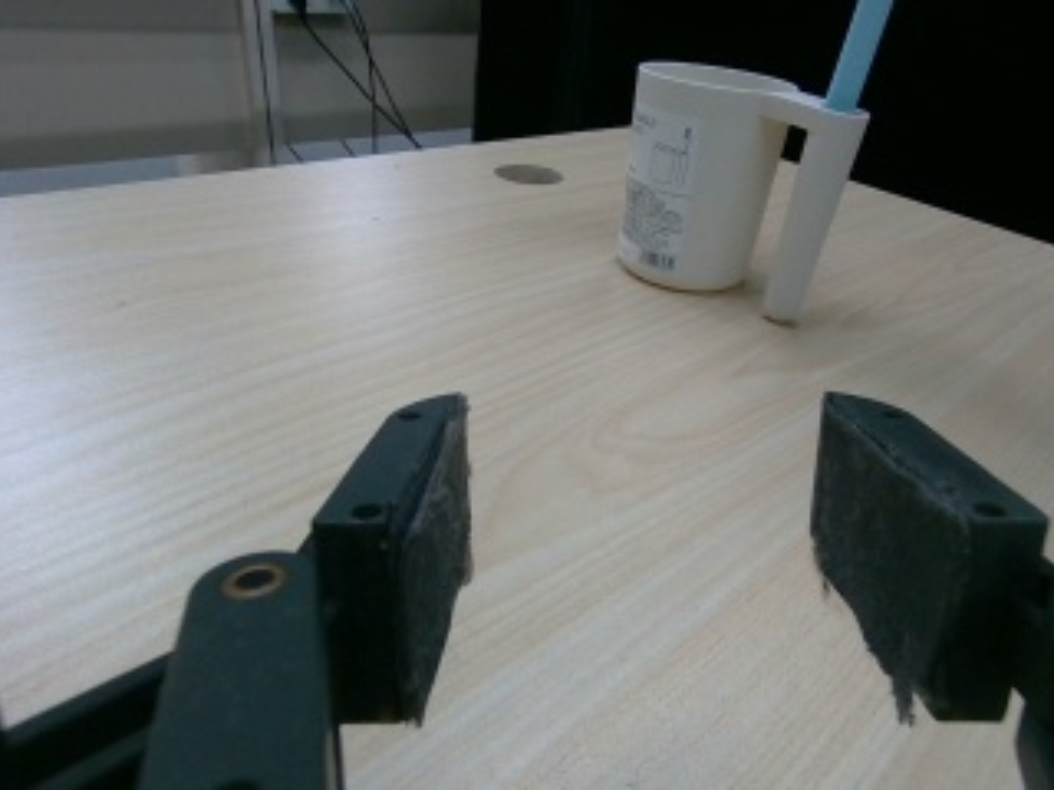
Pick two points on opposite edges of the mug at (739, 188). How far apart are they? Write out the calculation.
Actual size ~ 9.6 cm
Edge pixels: (630, 155), (832, 216)
Size in pixels = sqrt((832 - 630)**2 + (216 - 155)**2) = 211 px
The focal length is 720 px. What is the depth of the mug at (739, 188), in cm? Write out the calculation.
Depth = focal length * actual size / size in pixels = 720 * 9.6 / 211 = 32.8 cm
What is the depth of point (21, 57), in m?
1.16
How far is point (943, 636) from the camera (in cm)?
7.1
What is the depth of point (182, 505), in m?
0.19
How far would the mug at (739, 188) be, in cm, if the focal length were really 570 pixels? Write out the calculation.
Depth = focal length * actual size / size in pixels = 570 * 9.6 / 211 = 25.9 cm
